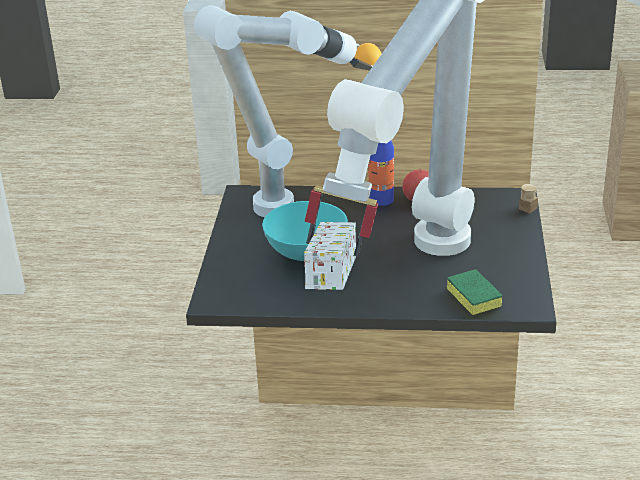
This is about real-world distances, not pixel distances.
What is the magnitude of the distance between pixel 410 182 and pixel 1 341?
5.815 ft

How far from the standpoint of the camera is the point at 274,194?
2603mm

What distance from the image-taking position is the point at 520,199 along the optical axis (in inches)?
102.15

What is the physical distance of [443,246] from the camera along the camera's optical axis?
2.440m

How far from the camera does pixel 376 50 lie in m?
2.621

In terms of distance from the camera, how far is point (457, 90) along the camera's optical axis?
2.296 m

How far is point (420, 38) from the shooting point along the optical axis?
2.085 metres

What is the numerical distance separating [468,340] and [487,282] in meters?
0.962

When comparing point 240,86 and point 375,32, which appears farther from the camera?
point 375,32

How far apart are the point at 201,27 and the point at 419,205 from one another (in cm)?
59.4

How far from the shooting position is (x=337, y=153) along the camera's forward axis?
2.963 meters

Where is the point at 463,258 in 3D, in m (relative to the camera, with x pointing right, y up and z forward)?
(0.310, -0.040, 2.447)

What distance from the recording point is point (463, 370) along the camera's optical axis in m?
3.312

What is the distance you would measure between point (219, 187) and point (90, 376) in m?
1.173

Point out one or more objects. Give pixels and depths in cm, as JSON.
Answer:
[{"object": "box", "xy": [330, 255], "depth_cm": 200.8}, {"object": "sponge", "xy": [474, 292], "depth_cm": 228.7}]

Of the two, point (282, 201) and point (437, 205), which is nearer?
point (437, 205)

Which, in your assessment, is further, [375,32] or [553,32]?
[553,32]

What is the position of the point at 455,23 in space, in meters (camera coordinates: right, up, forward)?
(0.267, 0.427, 2.231)
